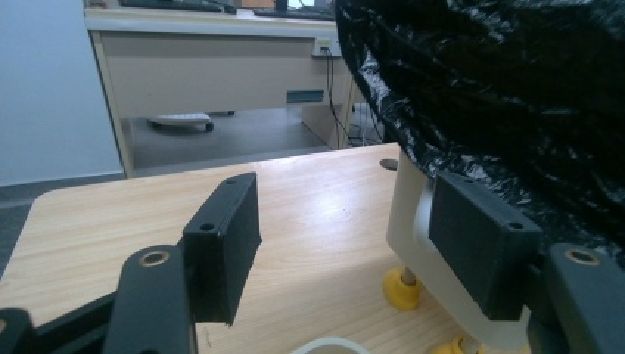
17 cm — is the surface at [500, 267] closer than that to the camera? (yes/no) Answer: yes
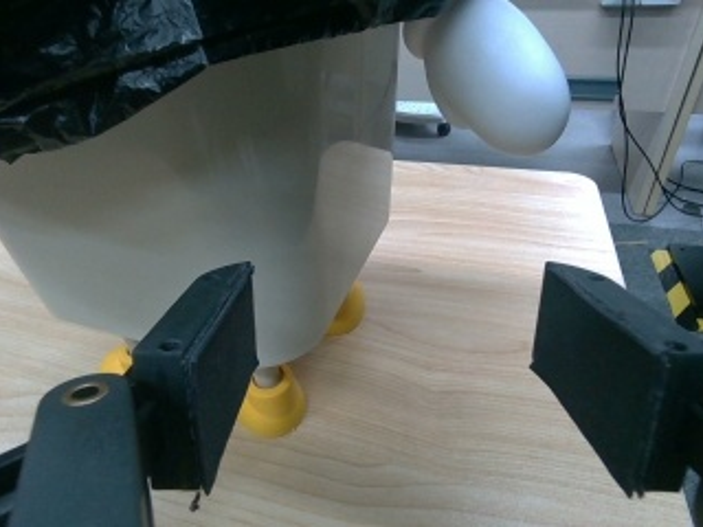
5 cm — is the surface at [95, 91] closer than that to the camera? (yes/no) Answer: no
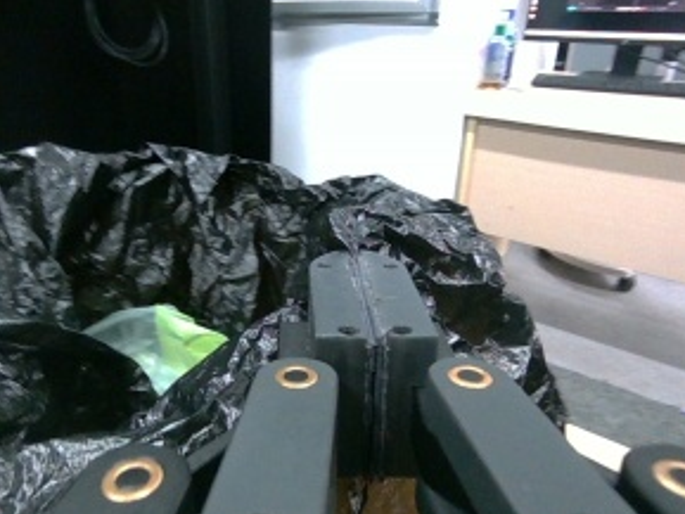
400 cm — is the surface at [586, 41] closer than that to the camera? (yes/no) Answer: yes
